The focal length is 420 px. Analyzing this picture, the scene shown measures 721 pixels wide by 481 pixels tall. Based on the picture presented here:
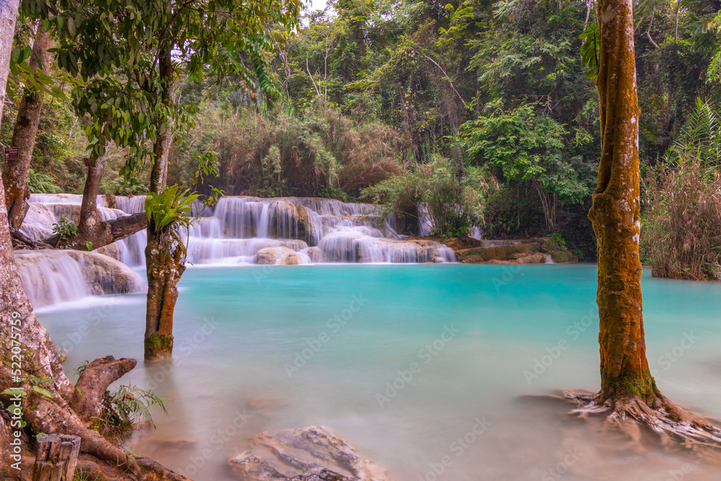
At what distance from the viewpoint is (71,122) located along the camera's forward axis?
34.5 ft

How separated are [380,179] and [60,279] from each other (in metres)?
16.1

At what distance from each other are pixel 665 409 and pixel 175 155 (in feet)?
64.5

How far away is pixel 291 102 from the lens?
2194cm

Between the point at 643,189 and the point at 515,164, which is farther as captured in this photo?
the point at 515,164

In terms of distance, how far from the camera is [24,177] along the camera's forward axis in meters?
5.83

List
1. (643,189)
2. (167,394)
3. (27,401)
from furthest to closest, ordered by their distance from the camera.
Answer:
(643,189) → (167,394) → (27,401)

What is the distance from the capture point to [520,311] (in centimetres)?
656

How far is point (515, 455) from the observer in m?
2.20

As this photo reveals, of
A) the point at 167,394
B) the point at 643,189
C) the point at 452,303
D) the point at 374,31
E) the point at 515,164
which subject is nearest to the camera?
the point at 167,394

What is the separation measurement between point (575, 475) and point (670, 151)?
52.4ft

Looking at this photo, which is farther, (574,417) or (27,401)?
(574,417)

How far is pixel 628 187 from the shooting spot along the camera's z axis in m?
2.41

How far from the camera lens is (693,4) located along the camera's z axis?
47.3 ft

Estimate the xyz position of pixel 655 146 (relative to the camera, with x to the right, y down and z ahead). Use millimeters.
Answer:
(10886, -3483, 15398)

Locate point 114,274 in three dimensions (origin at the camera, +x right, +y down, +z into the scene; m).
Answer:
(-4.49, 0.62, 7.64)

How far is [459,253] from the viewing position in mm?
15500

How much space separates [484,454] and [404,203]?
1567 centimetres

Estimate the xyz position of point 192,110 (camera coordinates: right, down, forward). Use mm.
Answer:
(-1475, -1142, 3676)

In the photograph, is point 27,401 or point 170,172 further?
point 170,172

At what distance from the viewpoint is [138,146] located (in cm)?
283

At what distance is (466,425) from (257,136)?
18182 millimetres

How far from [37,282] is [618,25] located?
7344 millimetres
